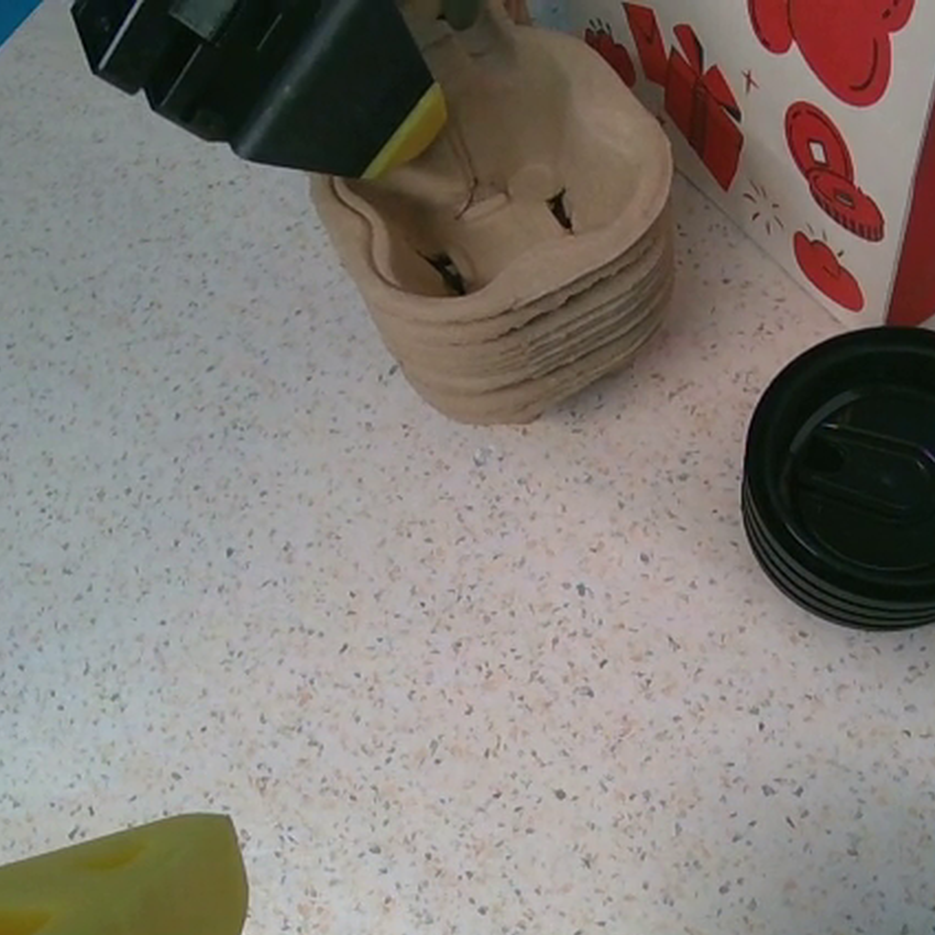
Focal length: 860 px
(1) Hooking the red-and-white gift bag at (892, 144) and towing it rightward across the picture would take it which way, toward the centre or away from the centre?
Solution: Away from the centre.
(2) From the camera's own point of view, is the red-and-white gift bag at (892, 144) toward its left or right?
Solution: Right.
